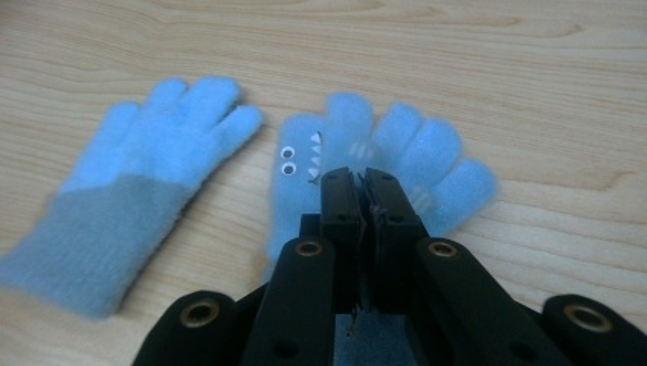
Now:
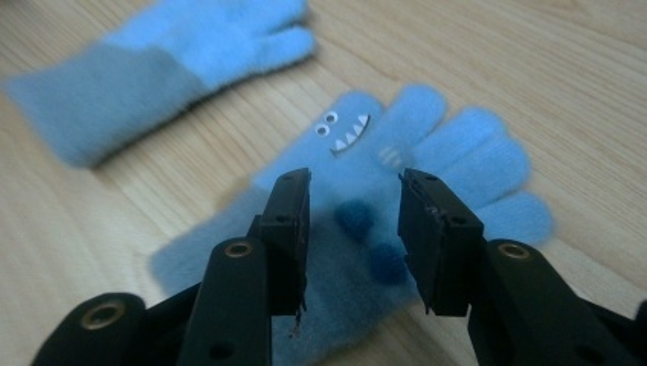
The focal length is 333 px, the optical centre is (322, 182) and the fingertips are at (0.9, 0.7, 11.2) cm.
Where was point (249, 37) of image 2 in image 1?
[205, 130]
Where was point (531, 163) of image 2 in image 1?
[463, 135]
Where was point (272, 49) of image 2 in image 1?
[229, 132]
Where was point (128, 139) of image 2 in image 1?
[141, 267]
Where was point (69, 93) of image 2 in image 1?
[64, 253]
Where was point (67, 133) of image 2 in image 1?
[83, 289]
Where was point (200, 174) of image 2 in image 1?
[221, 265]
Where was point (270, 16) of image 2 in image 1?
[213, 105]
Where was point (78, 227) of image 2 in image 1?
out of view
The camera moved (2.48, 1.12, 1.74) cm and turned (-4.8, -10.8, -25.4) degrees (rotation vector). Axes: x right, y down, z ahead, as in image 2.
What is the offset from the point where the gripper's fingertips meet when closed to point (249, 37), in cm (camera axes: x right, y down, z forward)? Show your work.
Same point in image 1: (205, 130)
Lens distortion: small
With the camera's turn undone = (205, 130) rotated by (4.8, 10.8, 25.4) degrees = (307, 73)
Disparity in x = 307 - 249 = 58 px
Pixels from centre = 307 - 322 = -15 px
Depth = (focal length · move right - pixels from centre · move ahead) / disparity = (333 · 2.48 - (-15) · 1.74) / 58 = (825.84 - (-26.1)) / 58 = 851.94 / 58 = 14.7 cm
Right of the camera = (x - centre x) · depth / focal length = (249 - 322) · 14.7 / 333 = -3.2 cm
Down from the camera = (y - centre y) · depth / focal length = (37 - 182) · 14.7 / 333 = -6.4 cm
Offset = (right, down, depth) - fingertips = (-3.2, -6.4, 14.7) - (0.9, 0.7, 11.2) = (-4.1, -7.1, 3.5) cm
If I closed now, would that point be between the fingertips? no
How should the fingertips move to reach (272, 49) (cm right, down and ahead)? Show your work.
Same point in image 1: (229, 132)
Lens distortion: small
With the camera's turn undone = (229, 132) rotated by (4.8, 10.8, 25.4) degrees = (327, 84)
Disparity in x = 327 - 272 = 55 px
Pixels from centre = 327 - 322 = 5 px
Depth = (focal length · move right - pixels from centre · move ahead) / disparity = (333 · 2.48 - 5 · 1.74) / 55 = (825.84 - 8.7) / 55 = 817.14 / 55 = 14.9 cm
Right of the camera = (x - centre x) · depth / focal length = (272 - 322) · 14.9 / 333 = -2.2 cm
Down from the camera = (y - centre y) · depth / focal length = (49 - 182) · 14.9 / 333 = -6.0 cm
Offset = (right, down, depth) - fingertips = (-2.2, -6.0, 14.9) - (0.9, 0.7, 11.2) = (-3.1, -6.7, 3.7) cm
If I closed now, would that point be between the fingertips? no
